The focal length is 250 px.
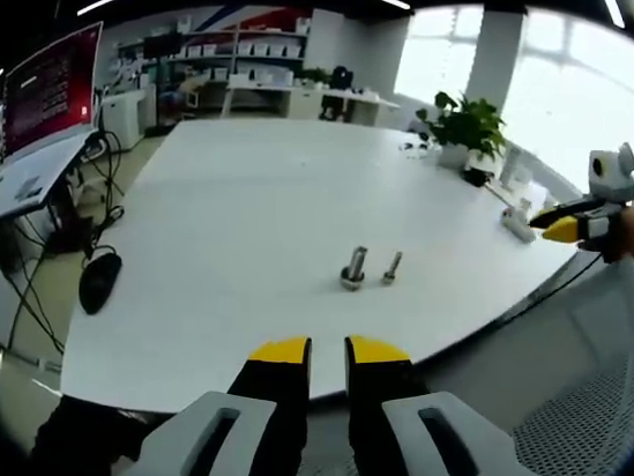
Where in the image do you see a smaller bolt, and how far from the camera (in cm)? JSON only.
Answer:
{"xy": [393, 268], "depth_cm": 37.2}

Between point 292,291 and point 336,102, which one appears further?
point 336,102

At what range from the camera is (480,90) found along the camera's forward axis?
1.904 metres

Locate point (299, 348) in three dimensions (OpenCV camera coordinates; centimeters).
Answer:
(-0.7, 4.7, 9.7)

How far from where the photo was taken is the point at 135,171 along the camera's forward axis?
1985mm

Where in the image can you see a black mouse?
(98,282)

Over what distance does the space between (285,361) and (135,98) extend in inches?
146.63

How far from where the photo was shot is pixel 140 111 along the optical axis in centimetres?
256.5

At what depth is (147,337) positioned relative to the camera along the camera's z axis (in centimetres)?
23.9

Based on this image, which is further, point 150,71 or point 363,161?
point 150,71

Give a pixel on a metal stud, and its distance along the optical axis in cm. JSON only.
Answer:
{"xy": [353, 268], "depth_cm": 34.0}

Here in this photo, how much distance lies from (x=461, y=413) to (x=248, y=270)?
342 millimetres

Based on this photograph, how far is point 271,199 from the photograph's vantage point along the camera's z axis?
52.1cm

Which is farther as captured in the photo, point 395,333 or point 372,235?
point 372,235

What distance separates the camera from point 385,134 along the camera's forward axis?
3.941ft

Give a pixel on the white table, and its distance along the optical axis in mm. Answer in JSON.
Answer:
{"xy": [228, 201], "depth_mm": 491}

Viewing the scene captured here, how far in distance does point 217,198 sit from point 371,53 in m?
5.424

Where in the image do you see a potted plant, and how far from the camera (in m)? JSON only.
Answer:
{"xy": [464, 126], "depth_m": 0.788}

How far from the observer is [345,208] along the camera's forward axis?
53.6cm

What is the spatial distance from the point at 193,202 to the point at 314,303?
337 millimetres

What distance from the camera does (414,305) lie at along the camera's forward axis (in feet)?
1.139

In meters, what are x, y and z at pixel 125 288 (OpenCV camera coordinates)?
(-0.292, 0.079, 0.283)
